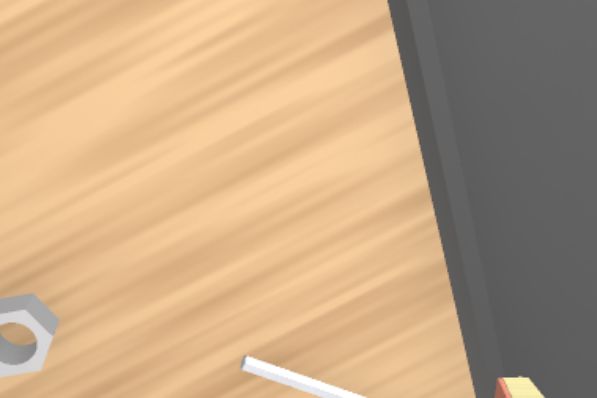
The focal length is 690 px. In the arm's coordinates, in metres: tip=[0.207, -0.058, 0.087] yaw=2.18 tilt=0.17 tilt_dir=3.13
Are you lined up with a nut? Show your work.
Nut: at (11, 353)
Going straight down, the gripper lands at: (214, 342)
Gap right in the image ≈ -0.038 m
Gap up in the image ≈ 0.003 m
Image right, in the arm's axes = (cos(yaw), sin(yaw)) = (cos(2.18), sin(2.18)) = (-0.572, 0.820)
Image up, in the arm's axes = (-sin(yaw), cos(yaw)) = (-0.820, -0.572)
Move = gap right × image right + gap up × image up = -0.038 × (-0.572, 0.820) + 0.003 × (-0.820, -0.572) = (0.019, -0.033) m
New position = tip + move = (0.207, -0.058) + (0.019, -0.033) = (0.226, -0.091) m
Length of the move = √(0.019² + (-0.033)²) = 0.038 m
Lined up (within 0.02 m)? 0.038 ≥ 0.02, so no
